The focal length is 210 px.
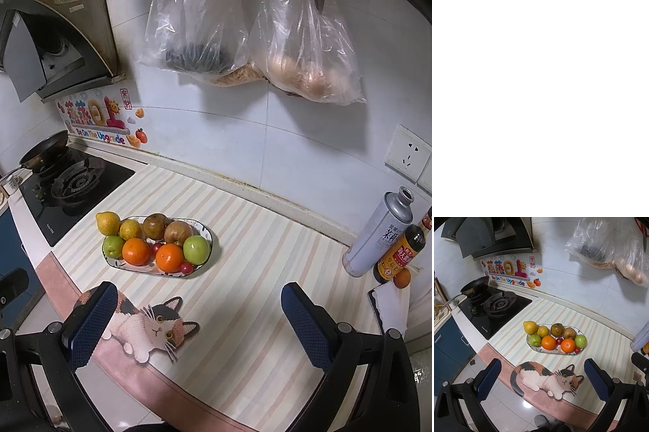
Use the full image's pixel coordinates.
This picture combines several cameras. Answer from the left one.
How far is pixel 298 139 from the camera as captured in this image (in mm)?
389

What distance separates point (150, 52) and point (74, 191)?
0.579 m

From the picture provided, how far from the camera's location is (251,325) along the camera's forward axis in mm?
361

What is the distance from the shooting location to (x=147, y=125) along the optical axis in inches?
23.97

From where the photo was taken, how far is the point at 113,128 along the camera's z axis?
0.724 metres

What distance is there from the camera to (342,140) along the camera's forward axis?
0.330m

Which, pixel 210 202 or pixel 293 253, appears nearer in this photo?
pixel 293 253

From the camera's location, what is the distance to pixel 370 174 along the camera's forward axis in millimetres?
333

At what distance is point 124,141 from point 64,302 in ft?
2.103

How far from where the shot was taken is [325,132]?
34.2cm

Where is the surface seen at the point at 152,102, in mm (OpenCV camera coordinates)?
(-182, -343, 523)

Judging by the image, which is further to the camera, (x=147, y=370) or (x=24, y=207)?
(x=24, y=207)

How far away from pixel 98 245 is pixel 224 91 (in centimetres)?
50.7

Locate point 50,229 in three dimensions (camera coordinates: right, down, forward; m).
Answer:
(-0.568, 0.038, 0.536)

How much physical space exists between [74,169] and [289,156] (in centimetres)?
80.3

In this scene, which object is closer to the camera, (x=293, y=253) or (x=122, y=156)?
(x=293, y=253)

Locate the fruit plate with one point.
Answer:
[205,234]

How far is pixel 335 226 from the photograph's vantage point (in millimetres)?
465
